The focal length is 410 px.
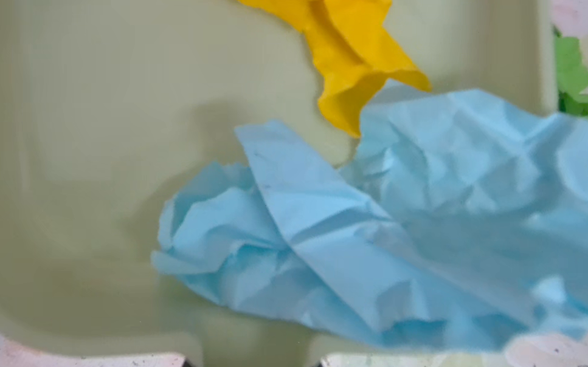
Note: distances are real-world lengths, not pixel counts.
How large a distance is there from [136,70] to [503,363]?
24.0 centimetres

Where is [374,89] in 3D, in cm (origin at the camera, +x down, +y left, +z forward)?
(-2.4, -2.1, 11.1)

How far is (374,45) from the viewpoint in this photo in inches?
4.31

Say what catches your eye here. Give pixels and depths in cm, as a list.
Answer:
- dustpan (61, 108): 9.7 cm

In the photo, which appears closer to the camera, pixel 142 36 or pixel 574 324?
pixel 574 324

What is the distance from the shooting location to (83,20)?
0.099m

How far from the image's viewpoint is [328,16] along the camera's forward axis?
0.350 ft

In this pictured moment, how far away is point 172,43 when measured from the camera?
10.4 cm

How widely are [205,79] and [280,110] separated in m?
0.021

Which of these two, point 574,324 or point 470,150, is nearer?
point 574,324

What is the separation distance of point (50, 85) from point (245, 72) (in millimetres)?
50

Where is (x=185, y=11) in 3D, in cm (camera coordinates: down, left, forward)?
(-4.4, 3.0, 10.5)

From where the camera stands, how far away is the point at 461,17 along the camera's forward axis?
11.8 cm

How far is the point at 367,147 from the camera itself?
0.100 meters

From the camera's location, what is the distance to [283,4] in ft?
0.352

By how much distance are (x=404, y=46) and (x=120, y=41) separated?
7.7 centimetres

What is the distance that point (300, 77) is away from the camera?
10.9 centimetres

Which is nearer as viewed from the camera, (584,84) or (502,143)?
(502,143)
